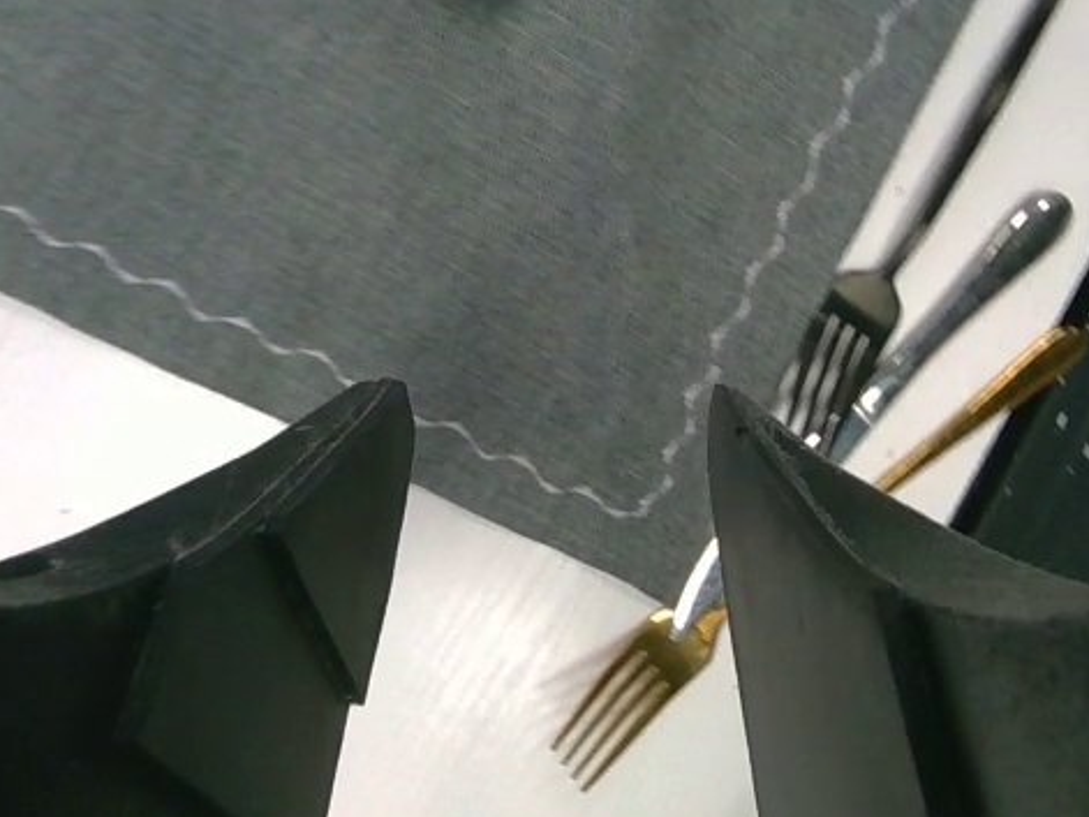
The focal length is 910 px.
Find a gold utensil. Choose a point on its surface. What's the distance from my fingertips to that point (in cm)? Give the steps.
Where the fingertips would meet: at (555, 399), depth ≈ 15.0 cm
Gold utensil: at (662, 656), depth ≈ 27.9 cm
Forward = object depth - fingertip depth = 27.9 - 15.0 = 12.9 cm
Right of the fingertips ≈ 2.9 cm
Down from the fingertips ≈ 9.4 cm
Straight-line distance = √(forward² + right² + down²) = √(12.9² + 2.9² + 9.4²) = 16.2 cm
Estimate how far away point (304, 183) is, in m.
0.259
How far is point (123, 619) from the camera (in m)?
0.060
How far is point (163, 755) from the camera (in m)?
0.066
